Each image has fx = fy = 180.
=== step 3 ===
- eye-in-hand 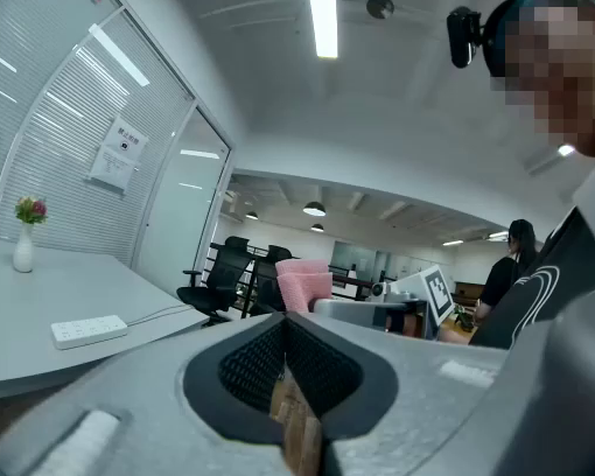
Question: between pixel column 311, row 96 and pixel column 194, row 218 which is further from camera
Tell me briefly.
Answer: My answer is pixel column 311, row 96.

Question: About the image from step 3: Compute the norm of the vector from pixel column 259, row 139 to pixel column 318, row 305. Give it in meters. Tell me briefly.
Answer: Just about 2.86 m.

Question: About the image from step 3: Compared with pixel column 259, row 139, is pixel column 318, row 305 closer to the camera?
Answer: Yep.

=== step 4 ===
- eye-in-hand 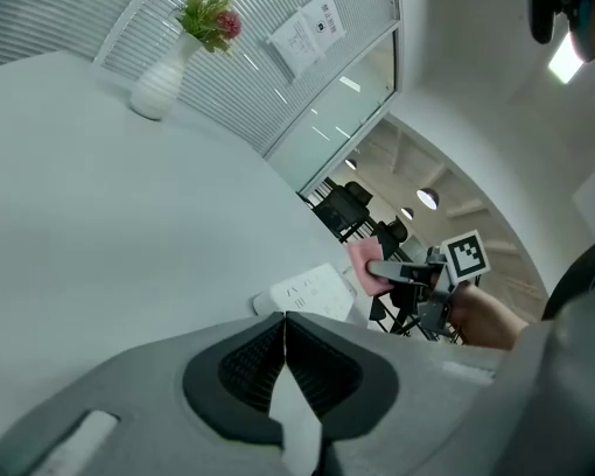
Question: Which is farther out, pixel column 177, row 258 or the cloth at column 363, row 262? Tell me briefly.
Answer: It would be the cloth at column 363, row 262.

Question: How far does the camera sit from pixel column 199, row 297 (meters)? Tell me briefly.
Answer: 0.14 m from the camera.

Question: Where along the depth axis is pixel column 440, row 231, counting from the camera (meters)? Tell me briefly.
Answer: About 3.98 m.

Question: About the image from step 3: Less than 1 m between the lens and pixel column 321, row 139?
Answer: Nope.

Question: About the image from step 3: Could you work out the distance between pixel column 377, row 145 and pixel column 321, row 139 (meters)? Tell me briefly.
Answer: I'd say 0.79 m.

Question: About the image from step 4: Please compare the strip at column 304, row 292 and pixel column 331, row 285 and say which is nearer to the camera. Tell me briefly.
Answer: Should be the strip at column 304, row 292.

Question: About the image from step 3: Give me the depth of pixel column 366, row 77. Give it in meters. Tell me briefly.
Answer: It's roughly 1.87 m from the lens.

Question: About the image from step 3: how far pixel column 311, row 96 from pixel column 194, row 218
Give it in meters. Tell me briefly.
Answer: Best guess: 2.66 m.

